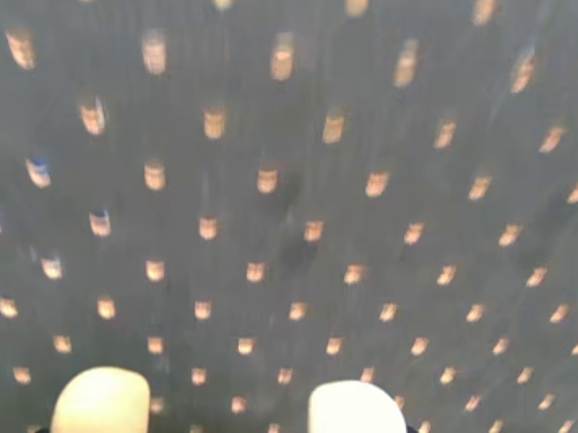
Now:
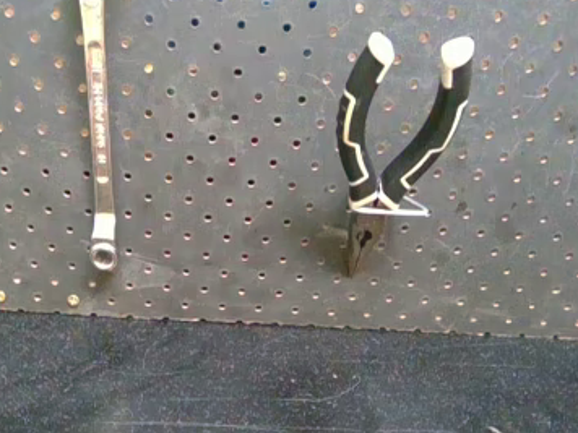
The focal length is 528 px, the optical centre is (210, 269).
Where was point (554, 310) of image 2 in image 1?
out of view
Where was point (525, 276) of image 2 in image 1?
out of view
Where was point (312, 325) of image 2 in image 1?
out of view
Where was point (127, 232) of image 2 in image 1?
out of view
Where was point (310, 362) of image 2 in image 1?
out of view
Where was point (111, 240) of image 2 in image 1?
out of view
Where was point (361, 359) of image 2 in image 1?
out of view
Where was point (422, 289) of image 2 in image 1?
out of view
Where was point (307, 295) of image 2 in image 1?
out of view
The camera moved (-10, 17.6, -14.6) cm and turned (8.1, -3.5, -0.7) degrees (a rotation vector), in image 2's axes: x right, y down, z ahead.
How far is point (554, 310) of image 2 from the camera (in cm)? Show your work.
In image 1: out of view, so can't triangulate
Depth by eye ≈ 37.3 cm
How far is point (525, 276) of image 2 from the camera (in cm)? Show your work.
In image 1: out of view, so can't triangulate
Depth by eye ≈ 36.1 cm
